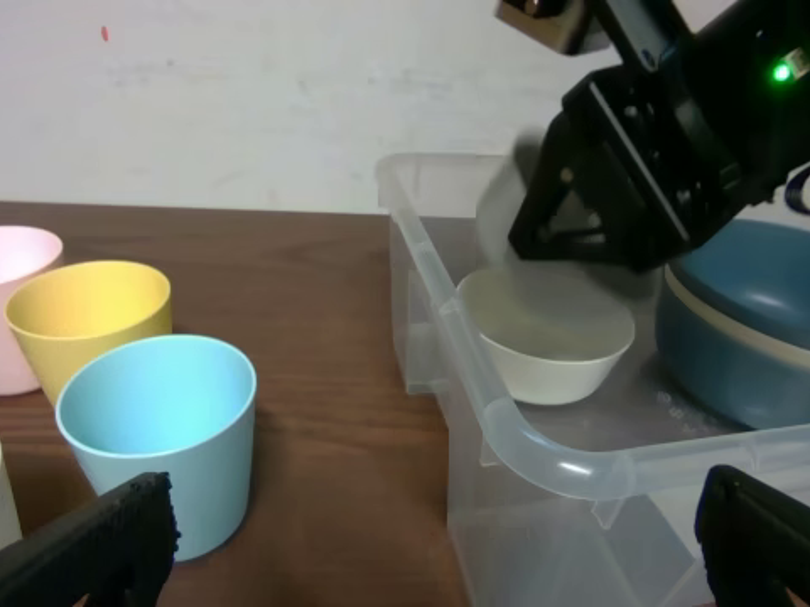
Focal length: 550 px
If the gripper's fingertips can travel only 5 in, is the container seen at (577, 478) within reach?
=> yes
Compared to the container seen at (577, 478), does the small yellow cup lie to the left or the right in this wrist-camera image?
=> left
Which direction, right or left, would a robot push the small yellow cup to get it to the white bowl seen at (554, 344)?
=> right
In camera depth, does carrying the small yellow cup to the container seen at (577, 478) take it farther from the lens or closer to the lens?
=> closer
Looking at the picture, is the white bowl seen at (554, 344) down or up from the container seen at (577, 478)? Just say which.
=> up
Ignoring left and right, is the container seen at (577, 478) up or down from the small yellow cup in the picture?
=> down
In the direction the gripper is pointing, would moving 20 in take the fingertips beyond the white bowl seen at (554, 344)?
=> yes
